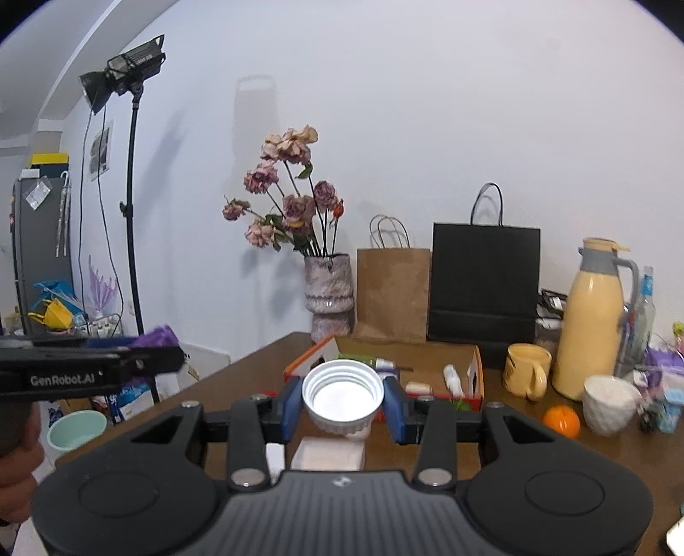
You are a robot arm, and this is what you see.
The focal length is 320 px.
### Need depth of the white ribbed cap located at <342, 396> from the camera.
13.8 cm.

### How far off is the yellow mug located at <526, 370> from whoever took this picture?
52.8 cm.

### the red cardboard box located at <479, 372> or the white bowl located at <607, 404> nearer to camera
The white bowl.

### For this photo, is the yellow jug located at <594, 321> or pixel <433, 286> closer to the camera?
The yellow jug located at <594, 321>.

